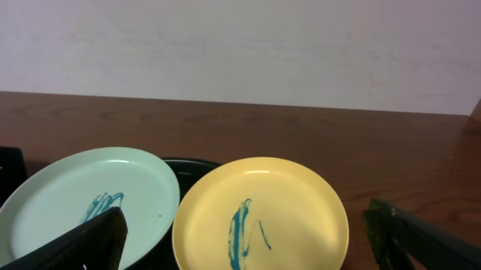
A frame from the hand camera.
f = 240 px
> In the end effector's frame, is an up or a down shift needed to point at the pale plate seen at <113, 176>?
down
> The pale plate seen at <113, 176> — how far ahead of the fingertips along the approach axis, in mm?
199mm
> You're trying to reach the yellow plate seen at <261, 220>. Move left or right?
right
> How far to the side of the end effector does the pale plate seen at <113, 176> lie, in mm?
left 169mm
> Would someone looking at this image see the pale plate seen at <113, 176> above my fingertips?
yes
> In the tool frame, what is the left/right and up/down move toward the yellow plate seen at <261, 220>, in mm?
right 25mm, then down 133mm
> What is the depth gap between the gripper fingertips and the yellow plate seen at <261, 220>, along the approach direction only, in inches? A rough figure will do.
5in
